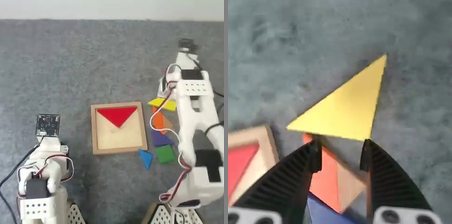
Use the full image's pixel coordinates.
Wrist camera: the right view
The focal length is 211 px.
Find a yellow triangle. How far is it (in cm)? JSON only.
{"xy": [347, 106], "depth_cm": 17.5}
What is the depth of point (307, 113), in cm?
17.8
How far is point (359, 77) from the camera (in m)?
0.17
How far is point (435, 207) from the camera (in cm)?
18.2
